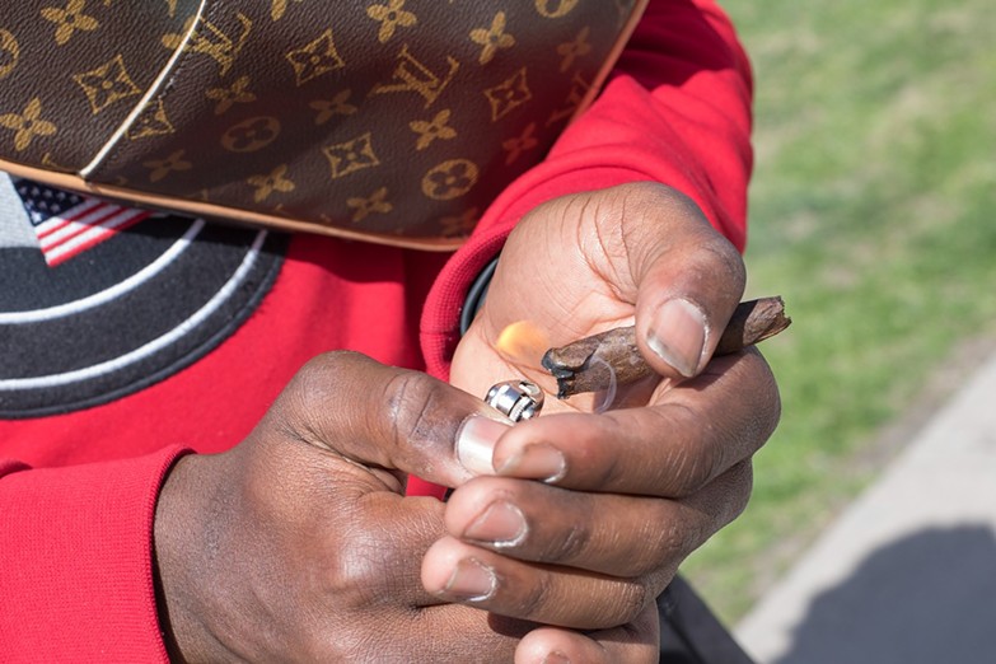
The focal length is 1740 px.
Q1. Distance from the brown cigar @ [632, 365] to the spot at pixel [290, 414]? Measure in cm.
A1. 10 cm

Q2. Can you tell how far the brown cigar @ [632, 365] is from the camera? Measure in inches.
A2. 20 in

